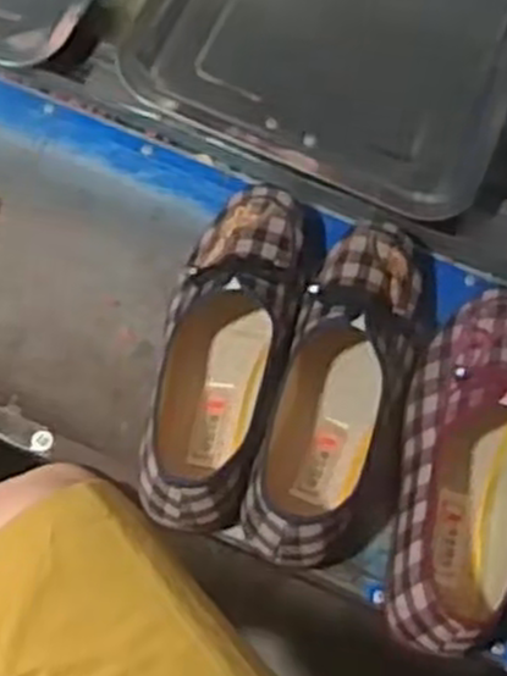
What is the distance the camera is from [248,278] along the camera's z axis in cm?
58.5

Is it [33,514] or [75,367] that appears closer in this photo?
[33,514]

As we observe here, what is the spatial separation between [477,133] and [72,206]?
0.299 metres

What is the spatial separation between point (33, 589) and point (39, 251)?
0.258m

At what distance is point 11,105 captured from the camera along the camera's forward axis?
0.715 metres

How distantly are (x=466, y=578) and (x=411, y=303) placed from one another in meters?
0.179

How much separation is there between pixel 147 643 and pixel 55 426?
0.556 feet

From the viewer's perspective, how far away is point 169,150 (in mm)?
705

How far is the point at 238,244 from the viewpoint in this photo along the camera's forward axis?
0.621m

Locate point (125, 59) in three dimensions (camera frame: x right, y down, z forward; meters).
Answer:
(-0.088, -0.191, 0.641)

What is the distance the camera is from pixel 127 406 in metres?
0.629

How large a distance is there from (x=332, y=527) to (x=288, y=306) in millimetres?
150

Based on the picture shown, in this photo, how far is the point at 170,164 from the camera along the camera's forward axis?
27.54 inches

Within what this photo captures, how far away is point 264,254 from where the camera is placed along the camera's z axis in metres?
0.609

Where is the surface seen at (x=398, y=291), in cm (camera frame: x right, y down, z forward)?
(9.7, -3.1, 61.9)

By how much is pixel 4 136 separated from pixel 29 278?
0.117m

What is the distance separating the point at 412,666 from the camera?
3.611 feet

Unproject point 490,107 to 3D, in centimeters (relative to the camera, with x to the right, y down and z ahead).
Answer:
(17.1, -16.6, 67.1)

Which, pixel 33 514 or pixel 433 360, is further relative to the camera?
pixel 433 360

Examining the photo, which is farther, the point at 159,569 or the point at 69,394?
the point at 69,394

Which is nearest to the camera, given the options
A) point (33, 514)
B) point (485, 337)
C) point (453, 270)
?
point (33, 514)

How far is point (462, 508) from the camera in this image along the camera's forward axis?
59.8 centimetres

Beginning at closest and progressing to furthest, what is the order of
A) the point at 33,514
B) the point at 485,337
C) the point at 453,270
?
the point at 33,514 → the point at 485,337 → the point at 453,270
